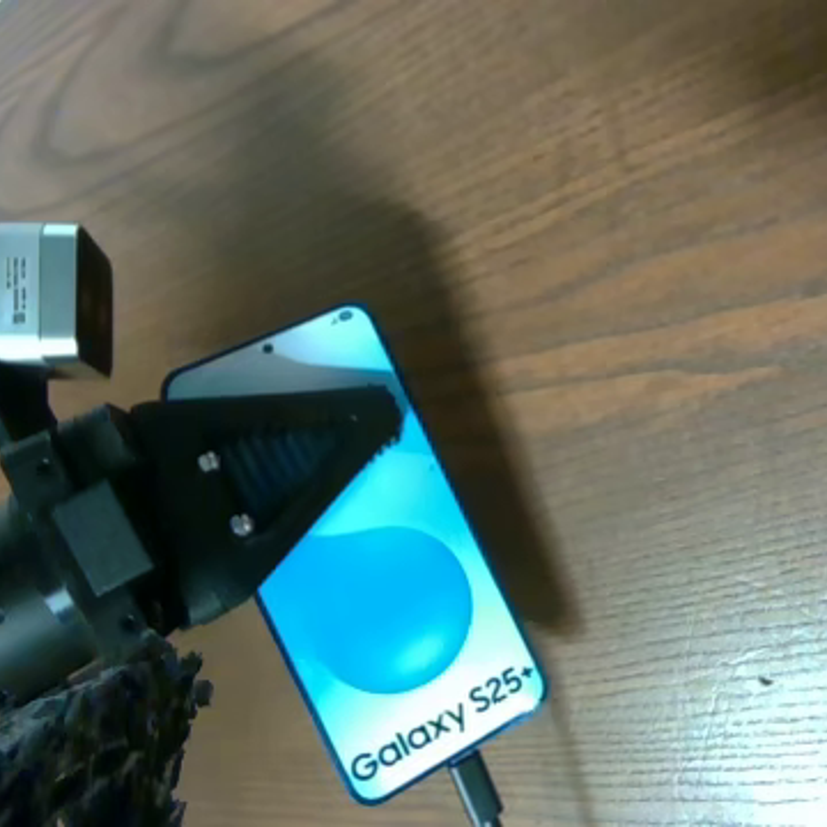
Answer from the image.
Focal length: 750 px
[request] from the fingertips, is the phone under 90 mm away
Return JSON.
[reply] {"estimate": false}
